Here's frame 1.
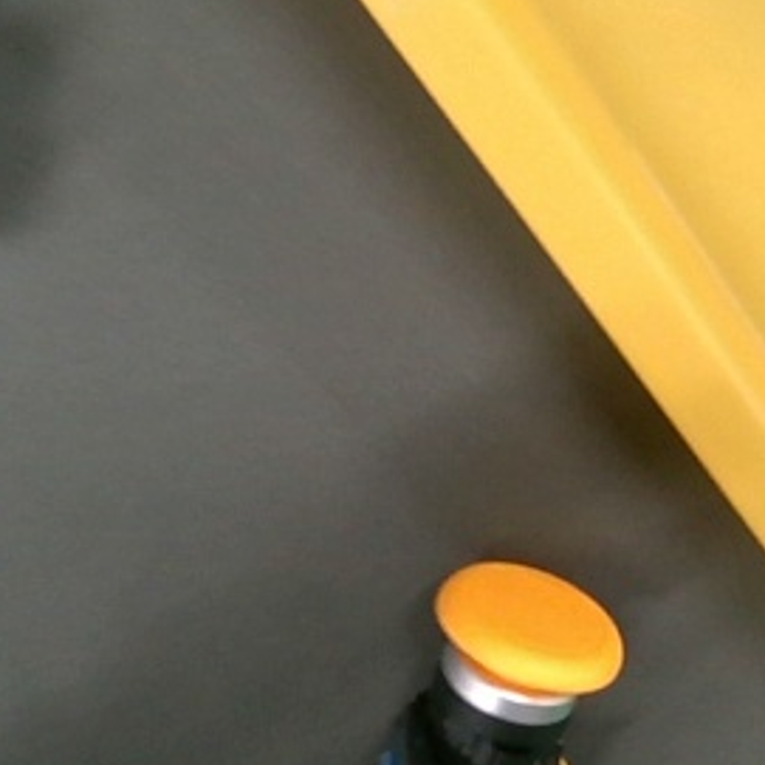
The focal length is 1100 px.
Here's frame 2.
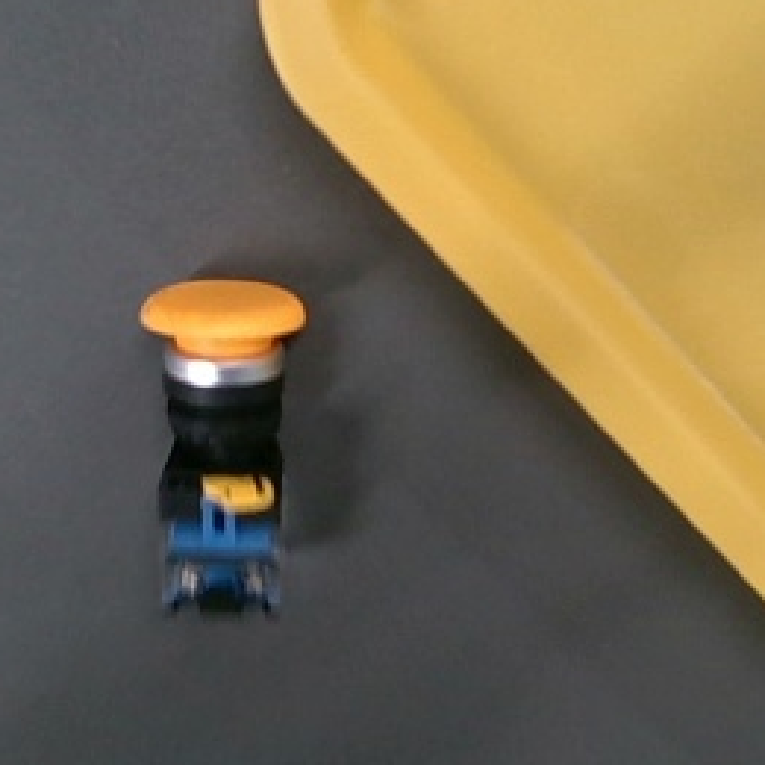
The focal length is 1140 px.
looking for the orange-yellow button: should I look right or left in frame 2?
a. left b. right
a. left
